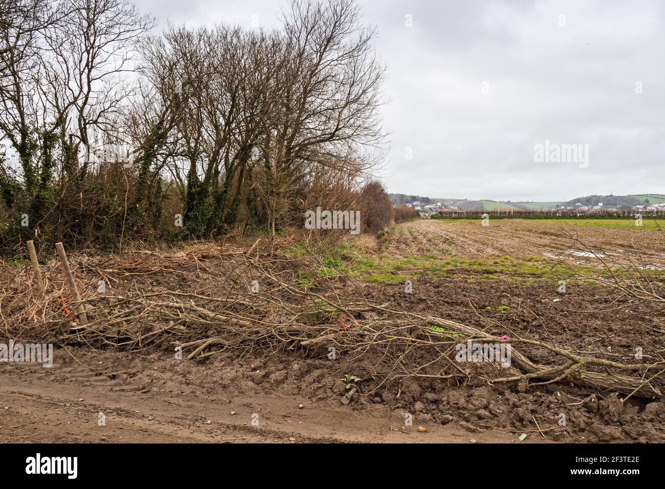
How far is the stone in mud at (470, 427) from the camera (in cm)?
389.4
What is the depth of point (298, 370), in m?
5.160
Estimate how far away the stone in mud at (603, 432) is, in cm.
367.0
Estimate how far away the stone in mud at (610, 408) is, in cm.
396.5
